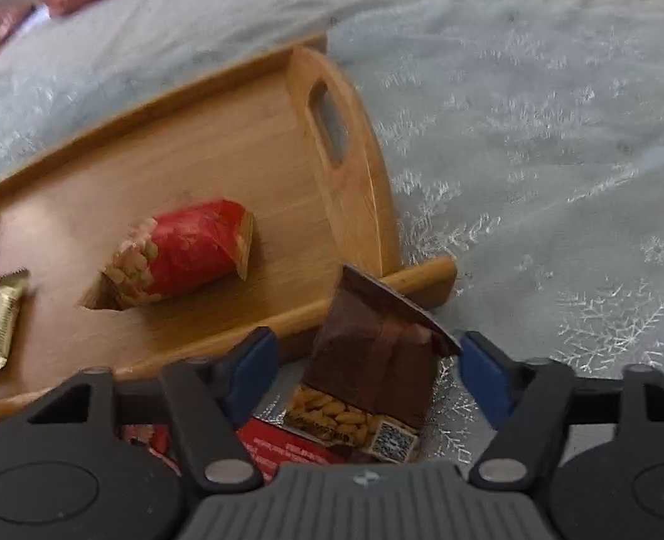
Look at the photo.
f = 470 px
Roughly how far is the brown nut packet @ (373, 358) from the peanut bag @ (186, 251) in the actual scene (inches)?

4.2

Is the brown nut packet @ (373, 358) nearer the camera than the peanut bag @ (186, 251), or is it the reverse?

brown nut packet

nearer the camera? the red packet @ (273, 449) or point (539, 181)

red packet @ (273, 449)

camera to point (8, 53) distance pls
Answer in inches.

34.6

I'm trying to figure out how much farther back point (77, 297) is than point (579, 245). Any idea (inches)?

2.6

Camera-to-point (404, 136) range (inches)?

10.5

